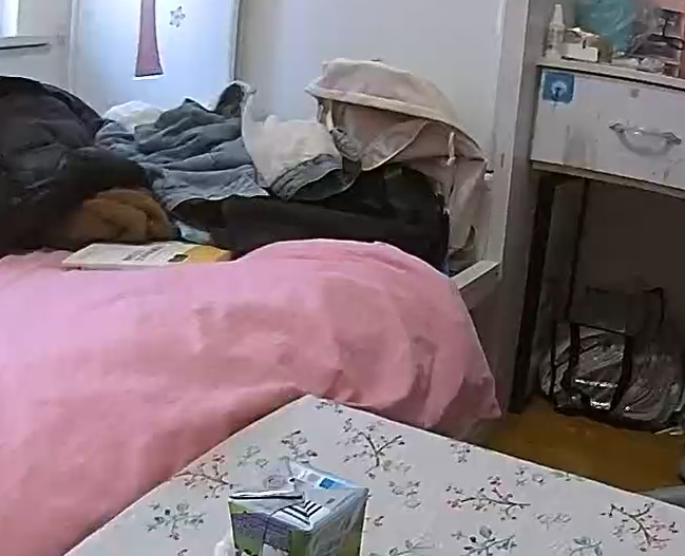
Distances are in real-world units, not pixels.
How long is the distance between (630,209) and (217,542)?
145.8 centimetres

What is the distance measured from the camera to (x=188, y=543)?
15.22 inches

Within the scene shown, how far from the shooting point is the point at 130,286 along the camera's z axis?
69.5 cm

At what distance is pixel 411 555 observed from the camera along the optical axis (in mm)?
377

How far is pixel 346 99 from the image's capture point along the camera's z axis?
43.85 inches

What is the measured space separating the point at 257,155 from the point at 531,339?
0.71 meters

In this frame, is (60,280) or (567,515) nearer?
(567,515)

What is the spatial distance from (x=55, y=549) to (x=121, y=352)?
0.20 metres

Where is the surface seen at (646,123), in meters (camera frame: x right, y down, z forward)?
(0.510, -0.292, 1.033)

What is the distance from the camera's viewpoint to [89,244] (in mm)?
954

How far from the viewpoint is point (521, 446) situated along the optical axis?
126.5 cm

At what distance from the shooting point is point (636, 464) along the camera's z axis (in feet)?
3.90

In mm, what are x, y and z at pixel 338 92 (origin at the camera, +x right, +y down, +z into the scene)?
(-17, -332, 1131)

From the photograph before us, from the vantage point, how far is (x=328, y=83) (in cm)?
114.7

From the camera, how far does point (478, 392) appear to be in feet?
2.62

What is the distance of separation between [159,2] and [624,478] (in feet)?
4.97

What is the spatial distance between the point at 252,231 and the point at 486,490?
0.60 meters

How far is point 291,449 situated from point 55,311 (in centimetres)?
31.6

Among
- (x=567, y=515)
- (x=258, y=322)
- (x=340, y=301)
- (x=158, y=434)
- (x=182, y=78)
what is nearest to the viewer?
(x=567, y=515)

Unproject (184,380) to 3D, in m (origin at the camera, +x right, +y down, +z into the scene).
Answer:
(-0.134, 0.080, 0.531)

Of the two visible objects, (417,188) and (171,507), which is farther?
(417,188)

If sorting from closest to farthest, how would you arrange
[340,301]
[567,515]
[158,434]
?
[567,515]
[158,434]
[340,301]

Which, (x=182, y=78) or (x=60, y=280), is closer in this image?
(x=60, y=280)
